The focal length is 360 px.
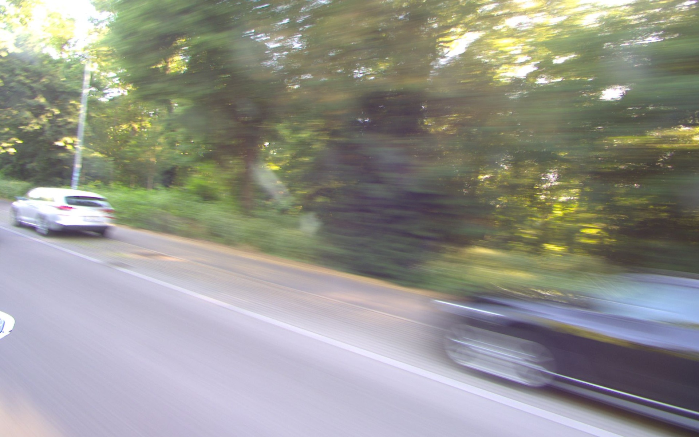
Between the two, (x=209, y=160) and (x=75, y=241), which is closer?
(x=75, y=241)

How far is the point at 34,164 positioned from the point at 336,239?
28.8 meters

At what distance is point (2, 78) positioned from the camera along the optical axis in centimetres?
2012

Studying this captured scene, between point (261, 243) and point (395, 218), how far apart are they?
5514 mm

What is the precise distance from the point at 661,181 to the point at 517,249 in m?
13.7

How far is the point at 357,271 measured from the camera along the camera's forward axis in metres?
10.3

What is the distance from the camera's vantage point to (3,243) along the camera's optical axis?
9079mm

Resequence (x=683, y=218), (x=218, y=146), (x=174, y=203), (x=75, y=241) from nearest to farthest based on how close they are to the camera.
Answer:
(x=683, y=218), (x=75, y=241), (x=218, y=146), (x=174, y=203)

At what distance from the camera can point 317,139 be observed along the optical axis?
36.0ft

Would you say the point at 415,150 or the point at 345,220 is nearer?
the point at 415,150

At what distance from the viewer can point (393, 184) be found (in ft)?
31.3

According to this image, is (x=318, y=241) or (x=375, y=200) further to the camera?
(x=318, y=241)

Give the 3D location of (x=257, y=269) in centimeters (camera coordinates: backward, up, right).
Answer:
(-946, -105, -247)

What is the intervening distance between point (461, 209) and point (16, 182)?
34.8m

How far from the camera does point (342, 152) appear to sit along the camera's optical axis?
10210 millimetres

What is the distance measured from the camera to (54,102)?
23.1m

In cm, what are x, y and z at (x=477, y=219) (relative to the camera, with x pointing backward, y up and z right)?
(-1000, 24, 351)

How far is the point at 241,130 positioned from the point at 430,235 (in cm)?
864

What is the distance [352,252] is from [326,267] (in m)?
1.16

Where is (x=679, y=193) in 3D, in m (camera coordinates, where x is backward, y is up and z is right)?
(-6.42, 0.59, 5.88)

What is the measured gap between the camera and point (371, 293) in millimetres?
8066

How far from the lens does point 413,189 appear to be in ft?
29.5

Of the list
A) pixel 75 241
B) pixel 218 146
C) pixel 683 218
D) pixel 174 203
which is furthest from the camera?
pixel 174 203
